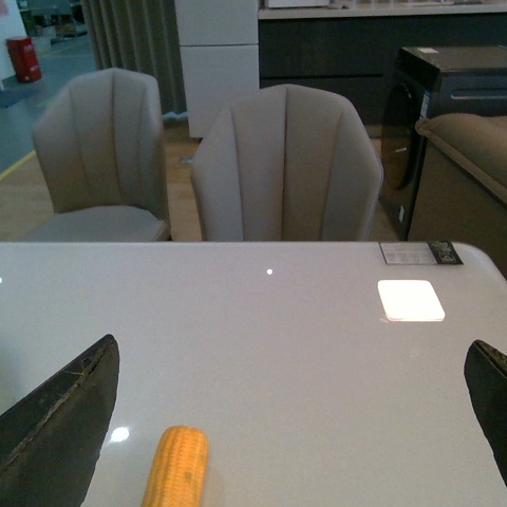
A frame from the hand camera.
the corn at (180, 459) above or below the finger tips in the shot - Below
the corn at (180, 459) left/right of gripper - Left
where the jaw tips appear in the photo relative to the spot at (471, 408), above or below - Above
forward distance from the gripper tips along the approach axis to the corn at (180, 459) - 6.4 inches
